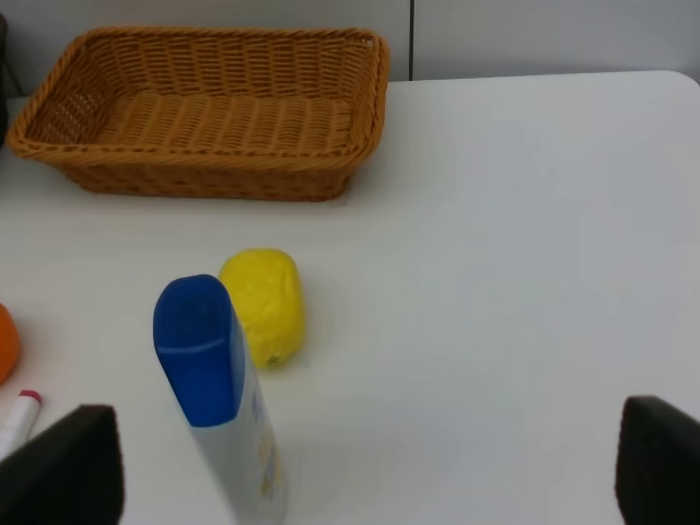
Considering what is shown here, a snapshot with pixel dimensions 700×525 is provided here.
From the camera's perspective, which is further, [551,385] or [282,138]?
[282,138]

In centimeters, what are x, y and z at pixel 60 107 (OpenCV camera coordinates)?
(-25.2, -14.0, 58.3)

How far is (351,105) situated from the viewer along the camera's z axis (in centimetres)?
63.9

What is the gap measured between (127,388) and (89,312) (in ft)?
0.261

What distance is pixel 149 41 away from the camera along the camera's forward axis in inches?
24.77

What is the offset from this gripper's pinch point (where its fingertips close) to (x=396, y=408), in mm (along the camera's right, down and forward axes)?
(26, 59, 299)

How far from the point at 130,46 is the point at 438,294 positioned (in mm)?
389

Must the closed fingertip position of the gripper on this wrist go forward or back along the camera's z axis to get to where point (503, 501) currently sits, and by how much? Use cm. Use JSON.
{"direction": "forward", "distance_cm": 25.6}

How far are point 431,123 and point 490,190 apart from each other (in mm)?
109

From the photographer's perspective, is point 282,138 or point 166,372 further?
point 282,138

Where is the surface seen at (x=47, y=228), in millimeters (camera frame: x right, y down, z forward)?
(-249, -33, 551)

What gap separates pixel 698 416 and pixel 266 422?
0.871ft

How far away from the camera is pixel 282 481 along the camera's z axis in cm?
37.3

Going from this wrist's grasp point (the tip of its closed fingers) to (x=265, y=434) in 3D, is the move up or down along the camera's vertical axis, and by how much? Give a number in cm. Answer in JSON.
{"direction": "down", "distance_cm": 5.1}

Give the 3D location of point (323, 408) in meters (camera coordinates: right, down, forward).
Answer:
(-0.016, 0.090, 0.422)

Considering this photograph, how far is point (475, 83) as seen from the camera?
2.184 ft

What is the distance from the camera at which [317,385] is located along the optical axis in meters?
0.434

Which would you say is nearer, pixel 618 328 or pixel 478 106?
pixel 618 328

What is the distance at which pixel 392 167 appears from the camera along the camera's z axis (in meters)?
0.583

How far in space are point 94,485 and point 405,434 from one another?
317 mm

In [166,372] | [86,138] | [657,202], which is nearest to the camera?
[166,372]

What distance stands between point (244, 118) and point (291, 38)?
8.6cm

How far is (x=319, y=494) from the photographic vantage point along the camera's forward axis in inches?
15.12

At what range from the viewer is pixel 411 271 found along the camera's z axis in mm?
498

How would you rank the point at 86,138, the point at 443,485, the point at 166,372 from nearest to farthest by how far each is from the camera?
the point at 166,372 < the point at 443,485 < the point at 86,138

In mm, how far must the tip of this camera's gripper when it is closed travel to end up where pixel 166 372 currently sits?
150

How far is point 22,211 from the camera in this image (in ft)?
1.859
